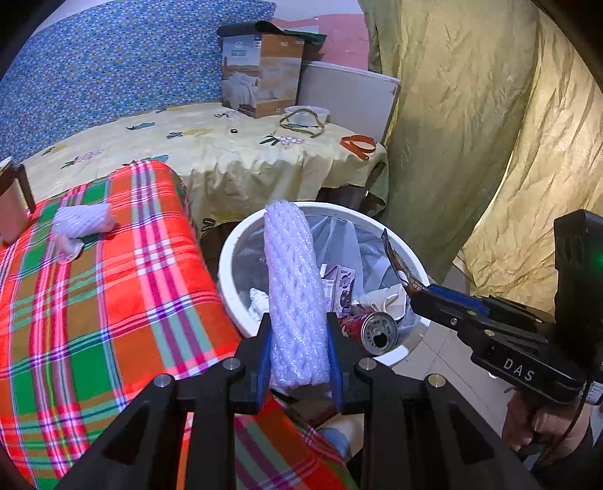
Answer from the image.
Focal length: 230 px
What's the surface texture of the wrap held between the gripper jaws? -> bumpy, like bubble wrap
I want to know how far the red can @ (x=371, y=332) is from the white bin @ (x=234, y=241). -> 17.2 cm
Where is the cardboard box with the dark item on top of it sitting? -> It's sitting on the pale patterned cloth at the back, near the blue wall.
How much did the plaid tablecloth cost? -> Can't tell its price from a photo.
